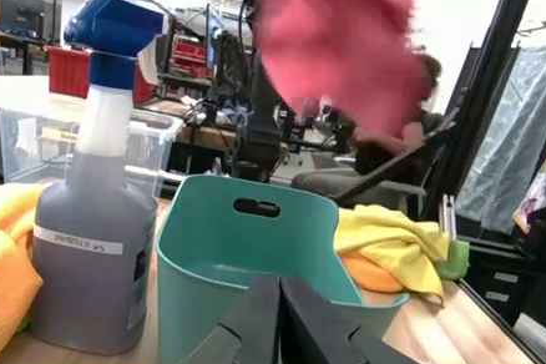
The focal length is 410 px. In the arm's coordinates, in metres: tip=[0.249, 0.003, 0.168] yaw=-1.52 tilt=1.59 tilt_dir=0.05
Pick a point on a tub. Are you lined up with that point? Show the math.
Tub: pixel (242, 267)
Going straight down, the gripper lands: below the picture
Offset right in the picture ~ 0.018 m
Offset up in the picture ~ 0.393 m
Picture right, in the arm's axes = (cos(yaw), sin(yaw)) = (cos(-1.52), sin(-1.52)) = (0.051, -0.999)
Picture up, in the arm's axes = (-sin(yaw), cos(yaw)) = (0.999, 0.051)
Move = offset right * picture right + offset up * picture up = 0.018 * (0.051, -0.999) + 0.393 * (0.999, 0.051) = (0.394, 0.002) m
Goal = tip + move = (0.249, 0.003) + (0.394, 0.002) = (0.643, 0.005) m
Distance to move = sqrt(0.394**2 + 0.002**2) = 0.394 m
Lined up (within 0.02 m)? 0.394 >= 0.02, so no
